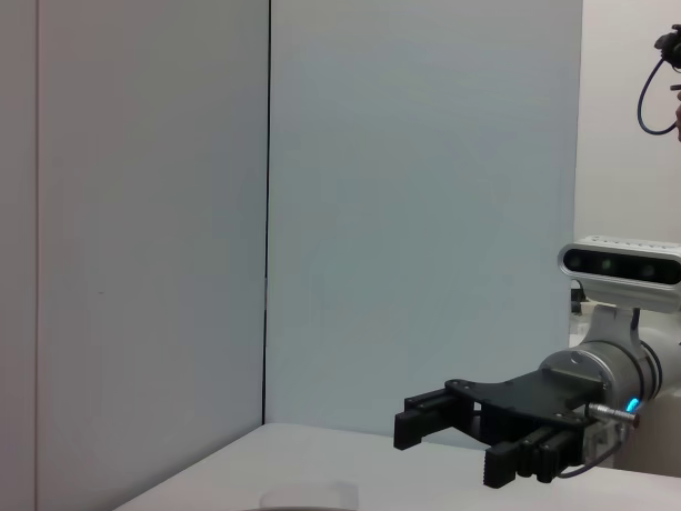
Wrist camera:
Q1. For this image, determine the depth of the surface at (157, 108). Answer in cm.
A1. 68.9 centimetres.

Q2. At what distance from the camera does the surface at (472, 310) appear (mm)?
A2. 838 millimetres.

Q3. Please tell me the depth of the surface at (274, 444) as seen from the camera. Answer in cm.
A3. 84.3 centimetres.

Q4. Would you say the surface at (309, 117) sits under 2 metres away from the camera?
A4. Yes.

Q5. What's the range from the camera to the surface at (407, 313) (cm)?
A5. 86.5 centimetres.

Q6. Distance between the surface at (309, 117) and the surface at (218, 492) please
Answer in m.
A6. 0.477 metres.

